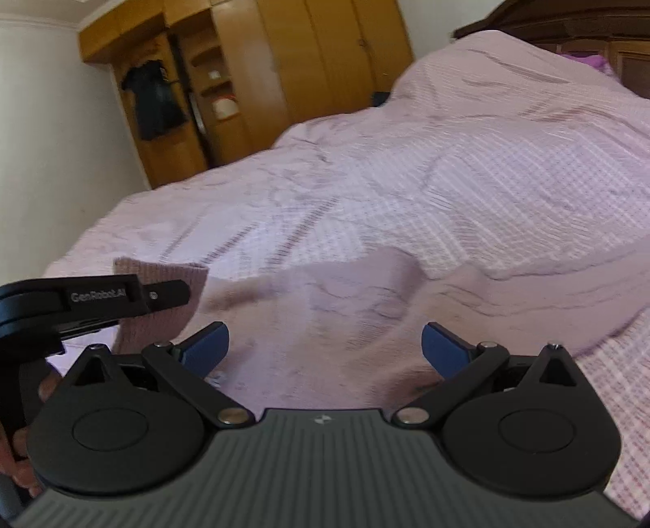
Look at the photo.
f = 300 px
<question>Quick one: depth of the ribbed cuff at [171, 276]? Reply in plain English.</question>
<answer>Roughly 0.7 feet from the viewpoint.</answer>
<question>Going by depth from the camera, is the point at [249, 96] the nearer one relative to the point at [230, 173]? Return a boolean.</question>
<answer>false</answer>
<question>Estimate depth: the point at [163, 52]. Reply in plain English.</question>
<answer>It's roughly 8.1 feet from the lens.</answer>
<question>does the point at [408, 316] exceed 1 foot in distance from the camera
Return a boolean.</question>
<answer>false</answer>
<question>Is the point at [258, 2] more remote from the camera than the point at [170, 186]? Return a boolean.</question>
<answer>true</answer>
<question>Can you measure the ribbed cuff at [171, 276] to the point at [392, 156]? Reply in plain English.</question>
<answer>Just about 1.6 feet.</answer>
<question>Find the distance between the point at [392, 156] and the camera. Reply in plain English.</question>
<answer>The camera is 1.9 feet from the point at [392, 156].</answer>
